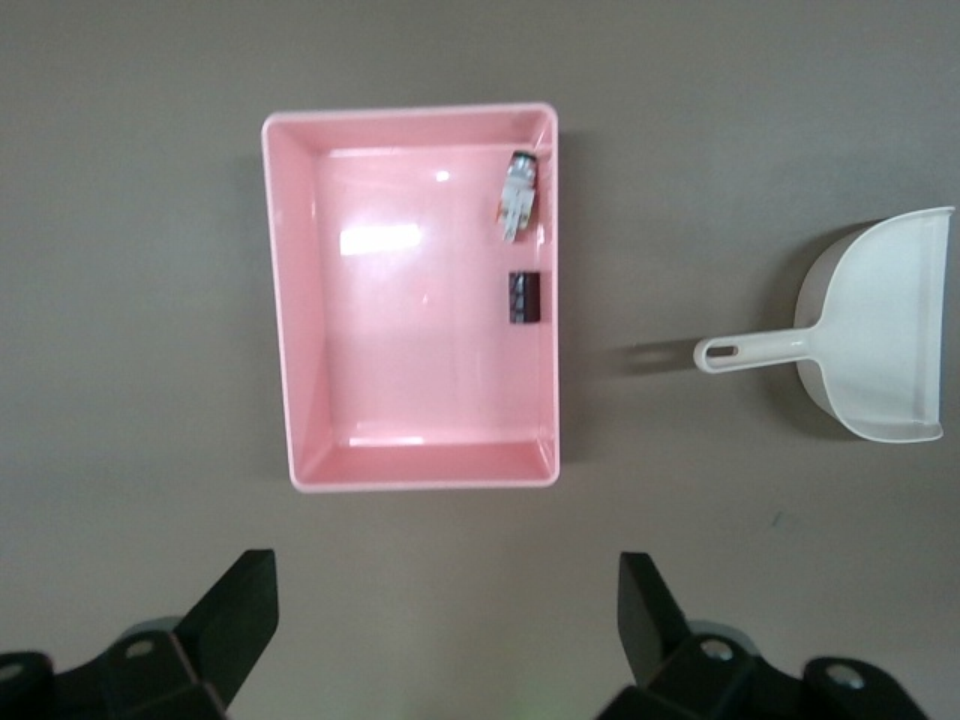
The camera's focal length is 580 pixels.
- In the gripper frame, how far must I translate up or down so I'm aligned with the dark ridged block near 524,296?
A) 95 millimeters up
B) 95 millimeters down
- A
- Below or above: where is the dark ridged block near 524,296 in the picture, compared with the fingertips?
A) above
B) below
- A
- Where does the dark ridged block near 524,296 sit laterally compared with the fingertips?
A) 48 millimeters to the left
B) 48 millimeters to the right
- B
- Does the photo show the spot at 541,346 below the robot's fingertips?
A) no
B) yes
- A
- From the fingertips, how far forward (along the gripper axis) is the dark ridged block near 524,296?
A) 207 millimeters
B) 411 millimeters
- B
